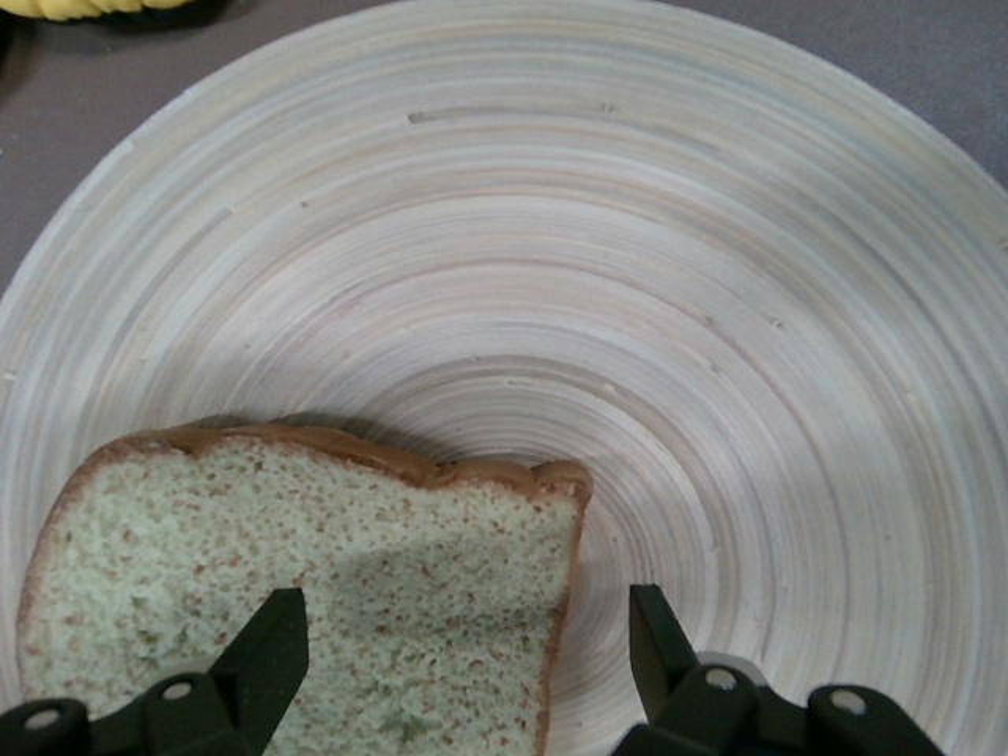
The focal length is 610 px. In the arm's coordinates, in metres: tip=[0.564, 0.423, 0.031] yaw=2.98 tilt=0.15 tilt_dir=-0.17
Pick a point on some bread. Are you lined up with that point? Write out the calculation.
Bread: pixel (432, 570)
Spot straight below the gripper: (467, 602)
Error right in the image ≈ -0.009 m
Error up in the image ≈ 0.010 m
Image right, in the arm's axes = (cos(yaw), sin(yaw)) = (cos(2.98), sin(2.98)) = (-0.987, 0.161)
Image up, in the arm's axes = (-sin(yaw), cos(yaw)) = (-0.161, -0.987)
Move = error right × image right + error up × image up = -0.009 × (-0.987, 0.161) + 0.010 × (-0.161, -0.987) = (0.007, -0.011) m
Target = tip + move = (0.564, 0.423) + (0.007, -0.011) = (0.571, 0.412) m
Length of the move = √(0.007² + (-0.011)²) = 0.013 m
Lined up (within 0.02 m)? 0.013 < 0.02, so yes
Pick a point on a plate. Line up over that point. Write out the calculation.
Plate: pixel (624, 237)
Spot straight below the gripper: (467, 602)
Error right in the image ≈ 0.040 m
Error up in the image ≈ 0.096 m
Image right, in the arm's axes = (cos(yaw), sin(yaw)) = (cos(2.98), sin(2.98)) = (-0.987, 0.161)
Image up, in the arm's axes = (-sin(yaw), cos(yaw)) = (-0.161, -0.987)
Move = error right × image right + error up × image up = 0.040 × (-0.987, 0.161) + 0.096 × (-0.161, -0.987) = (-0.055, -0.088) m
Target = tip + move = (0.564, 0.423) + (-0.055, -0.088) = (0.509, 0.335) m
Length of the move = √((-0.055)² + (-0.088)²) = 0.104 m
Lined up already (within 0.02 m)? 0.104 ≥ 0.02, so no
